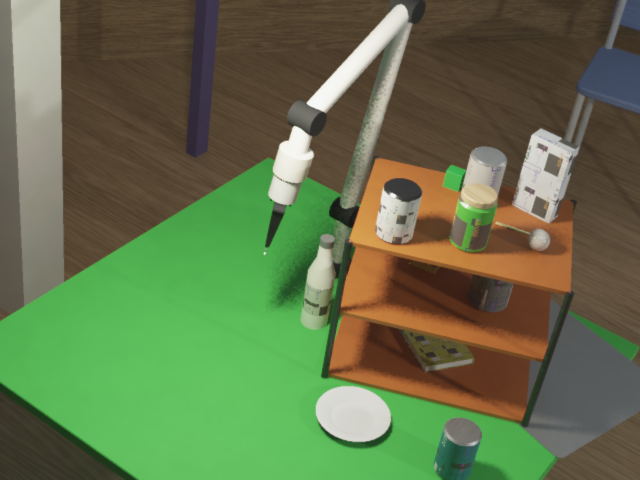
Prompt: Which object lies further away from the lens, point <586, 308> or the can at <457, 449>?
Response: Point <586, 308>.

Prompt: Tell me the distance from the viewpoint to the bottle at <319, 286>.
Response: Approximately 7.6 feet.

Prompt: What's the straight distance from the bottle at <319, 286> over to the can at <457, 449>?
Response: Approximately 1.6 feet.

Prompt: If you stretched a string from point <481, 384> straight to the jar at <473, 217>, how long would it be?
Response: Approximately 1.5 feet.

Prompt: Estimate the real-world distance between point <155, 213> and point <285, 345>.
Response: Approximately 4.8 feet.

